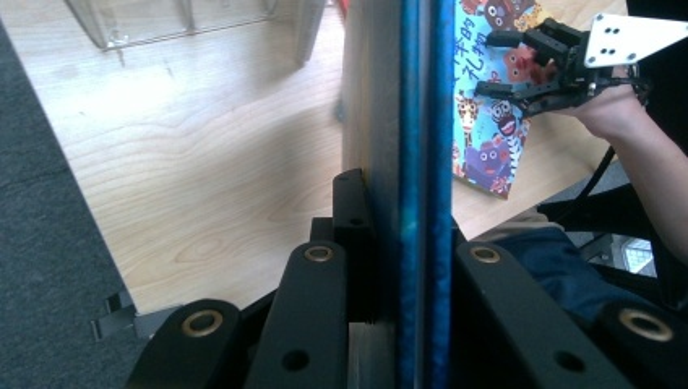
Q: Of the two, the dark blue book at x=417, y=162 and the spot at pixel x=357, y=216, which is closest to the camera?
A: The dark blue book at x=417, y=162.
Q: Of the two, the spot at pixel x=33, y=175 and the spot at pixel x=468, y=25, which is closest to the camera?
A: The spot at pixel x=468, y=25.
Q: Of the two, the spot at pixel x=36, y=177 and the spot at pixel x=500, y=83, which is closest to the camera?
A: The spot at pixel x=500, y=83.
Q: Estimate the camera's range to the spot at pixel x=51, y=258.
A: 0.829 m.
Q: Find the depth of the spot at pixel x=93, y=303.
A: 0.864 m.
